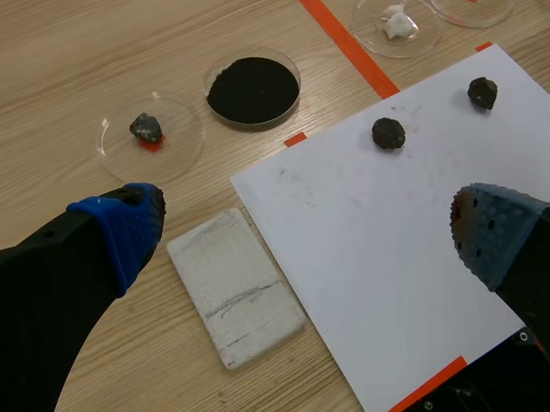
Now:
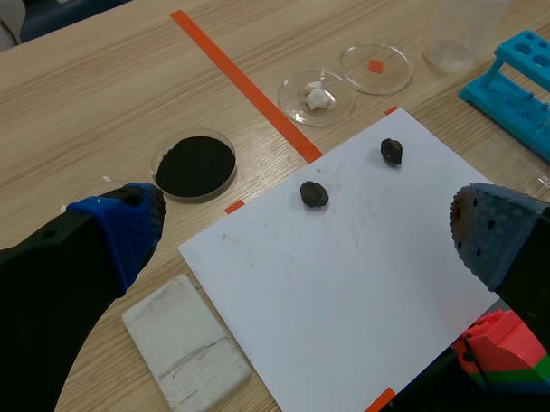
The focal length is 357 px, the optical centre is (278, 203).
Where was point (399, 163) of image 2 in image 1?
[490, 108]
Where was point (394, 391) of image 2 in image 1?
[466, 361]
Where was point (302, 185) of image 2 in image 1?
[376, 122]
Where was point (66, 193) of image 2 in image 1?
[109, 107]
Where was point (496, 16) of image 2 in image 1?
out of view
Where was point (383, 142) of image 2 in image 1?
[474, 81]
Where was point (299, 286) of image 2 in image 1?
[365, 235]
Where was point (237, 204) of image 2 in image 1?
[298, 137]
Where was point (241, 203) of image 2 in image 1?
[303, 137]
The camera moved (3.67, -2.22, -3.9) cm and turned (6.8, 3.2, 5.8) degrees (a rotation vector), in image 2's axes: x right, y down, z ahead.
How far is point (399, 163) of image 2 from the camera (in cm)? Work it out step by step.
Same point in image 1: (490, 108)
Lens distortion: small
Without the rotation = (490, 108) rotated by (-6.8, -3.2, -5.8) degrees = (451, 136)
Disparity in x = 451 - 399 = 52 px
Pixels from centre = 451 - 278 = 173 px
Depth = (focal length * move right - pixels from centre * move ahead) / disparity = (357 * 3.67 - 173 * (-3.9)) / 52 = (1310.19 - (-674.7)) / 52 = 1984.89 / 52 = 38.2 cm
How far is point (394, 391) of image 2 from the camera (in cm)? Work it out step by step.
Same point in image 1: (466, 361)
Lens distortion: small
Without the rotation = (466, 361) rotated by (-6.8, -3.2, -5.8) degrees = (469, 389)
Disparity in x = 469 - 394 = 75 px
Pixels from centre = 469 - 278 = 191 px
Depth = (focal length * move right - pixels from centre * move ahead) / disparity = (357 * 3.67 - 191 * (-3.9)) / 75 = (1310.19 - (-744.9)) / 75 = 2055.09 / 75 = 27.4 cm
